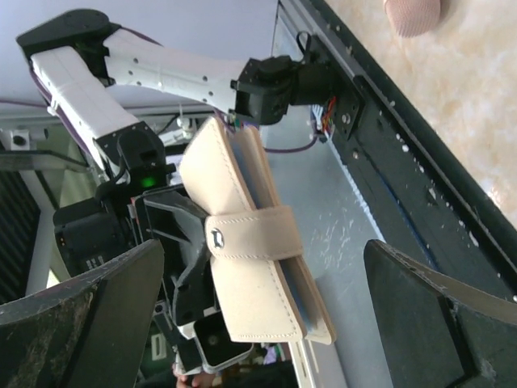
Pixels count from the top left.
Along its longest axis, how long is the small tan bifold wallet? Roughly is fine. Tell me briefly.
Around 10 centimetres long.
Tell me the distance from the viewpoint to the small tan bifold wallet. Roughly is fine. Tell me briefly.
Around 15 centimetres.
